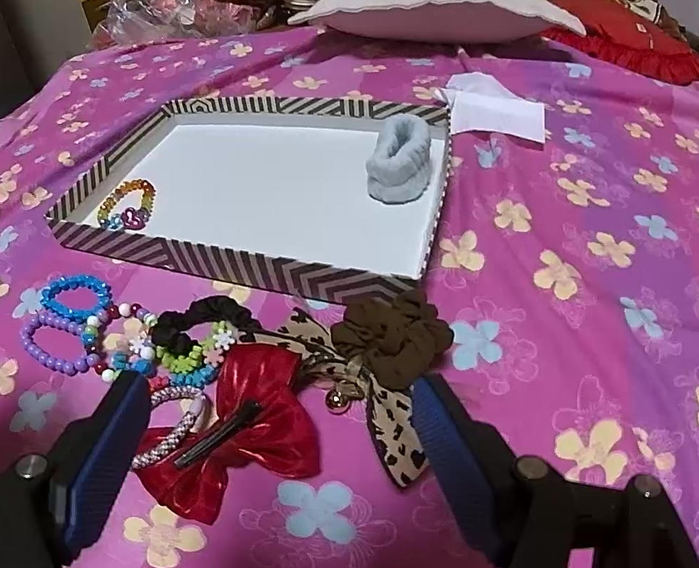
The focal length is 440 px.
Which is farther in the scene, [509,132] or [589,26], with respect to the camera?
[589,26]

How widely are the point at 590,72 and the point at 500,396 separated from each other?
502 mm

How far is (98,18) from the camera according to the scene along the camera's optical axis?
115.5cm

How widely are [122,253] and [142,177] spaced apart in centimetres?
13.1

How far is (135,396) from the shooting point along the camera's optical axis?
3.71 inches

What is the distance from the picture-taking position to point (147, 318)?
0.906ft

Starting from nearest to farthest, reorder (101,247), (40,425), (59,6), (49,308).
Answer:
(40,425)
(49,308)
(101,247)
(59,6)

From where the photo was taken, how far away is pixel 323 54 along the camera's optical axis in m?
0.613

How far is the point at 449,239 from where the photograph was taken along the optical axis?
0.320 m

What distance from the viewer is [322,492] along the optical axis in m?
0.205

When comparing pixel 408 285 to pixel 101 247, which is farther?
pixel 101 247

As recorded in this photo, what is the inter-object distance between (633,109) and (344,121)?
41.6cm

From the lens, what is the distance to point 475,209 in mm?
339

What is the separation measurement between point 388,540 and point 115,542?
14.4 centimetres

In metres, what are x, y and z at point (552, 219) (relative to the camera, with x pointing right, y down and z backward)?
(0.172, -0.051, -0.333)

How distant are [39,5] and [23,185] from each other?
4.734ft

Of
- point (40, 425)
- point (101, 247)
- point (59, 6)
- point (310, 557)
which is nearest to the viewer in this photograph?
point (310, 557)

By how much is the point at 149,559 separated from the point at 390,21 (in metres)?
0.654

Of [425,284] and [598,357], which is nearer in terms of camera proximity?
[598,357]

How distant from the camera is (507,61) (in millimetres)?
536

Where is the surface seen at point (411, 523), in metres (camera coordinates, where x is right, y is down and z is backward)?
(0.035, 0.119, -0.192)

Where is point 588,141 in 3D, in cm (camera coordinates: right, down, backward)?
(27.6, -15.2, -41.7)

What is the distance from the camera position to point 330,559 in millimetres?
181
